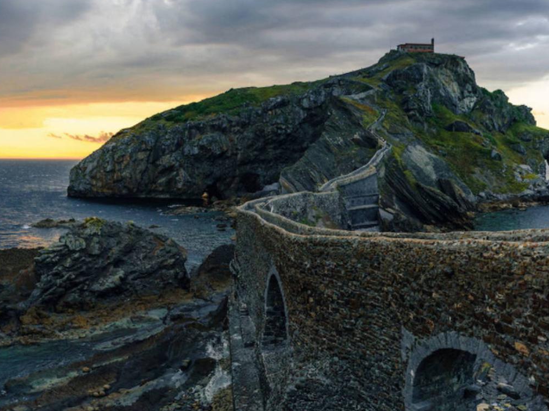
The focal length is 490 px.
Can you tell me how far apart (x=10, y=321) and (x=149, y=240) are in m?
11.9

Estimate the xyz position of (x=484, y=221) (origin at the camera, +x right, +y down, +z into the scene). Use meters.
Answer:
(28.23, 2.16, 66.15)

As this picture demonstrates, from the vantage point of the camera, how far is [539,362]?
8.69 meters

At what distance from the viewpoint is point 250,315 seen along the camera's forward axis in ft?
92.3

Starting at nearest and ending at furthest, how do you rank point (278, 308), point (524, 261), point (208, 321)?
point (524, 261)
point (278, 308)
point (208, 321)

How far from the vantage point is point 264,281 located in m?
22.1

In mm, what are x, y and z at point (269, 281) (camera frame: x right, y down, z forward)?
(-199, 3293, 21081)

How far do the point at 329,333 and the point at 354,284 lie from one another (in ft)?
6.69

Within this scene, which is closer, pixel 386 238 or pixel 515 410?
pixel 386 238

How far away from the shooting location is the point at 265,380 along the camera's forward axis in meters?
20.2

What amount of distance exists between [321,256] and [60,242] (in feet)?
95.6

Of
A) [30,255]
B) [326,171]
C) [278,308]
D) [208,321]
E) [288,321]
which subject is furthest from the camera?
[326,171]

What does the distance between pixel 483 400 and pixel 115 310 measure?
2478cm

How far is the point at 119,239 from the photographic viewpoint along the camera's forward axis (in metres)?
39.2

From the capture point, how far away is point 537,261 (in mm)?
8607

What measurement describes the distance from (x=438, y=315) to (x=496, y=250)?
2.14 m

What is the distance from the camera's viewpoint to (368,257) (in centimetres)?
1294

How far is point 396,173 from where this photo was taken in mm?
61833

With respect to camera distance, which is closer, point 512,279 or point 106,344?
point 512,279

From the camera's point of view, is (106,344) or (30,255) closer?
(106,344)

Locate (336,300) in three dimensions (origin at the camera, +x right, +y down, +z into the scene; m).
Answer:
(1.79, 2.75, 14.14)

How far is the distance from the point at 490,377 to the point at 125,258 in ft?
89.0

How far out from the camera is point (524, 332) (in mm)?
8932
